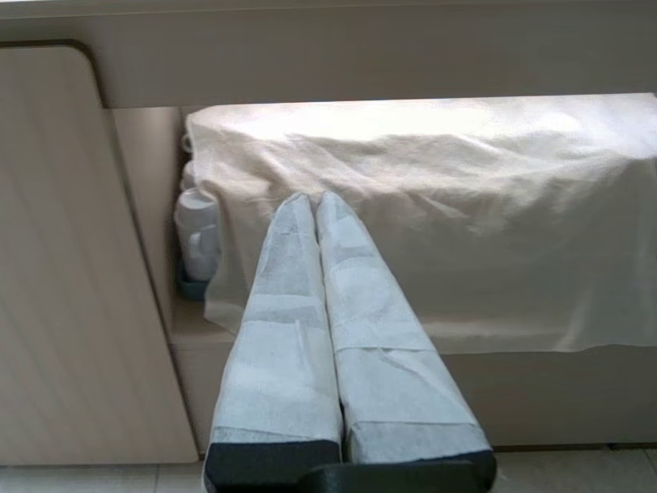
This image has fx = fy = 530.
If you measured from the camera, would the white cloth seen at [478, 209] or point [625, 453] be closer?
The white cloth seen at [478, 209].
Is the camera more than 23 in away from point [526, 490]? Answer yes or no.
Yes.
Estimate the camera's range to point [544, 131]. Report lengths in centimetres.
Roughly 83.2 cm.
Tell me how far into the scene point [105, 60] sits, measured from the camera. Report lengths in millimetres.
Roughly 466 mm.
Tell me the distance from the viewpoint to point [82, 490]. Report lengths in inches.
Roughly 39.1 in.
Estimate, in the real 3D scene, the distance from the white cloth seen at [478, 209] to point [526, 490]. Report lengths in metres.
Roughly 0.626 m.
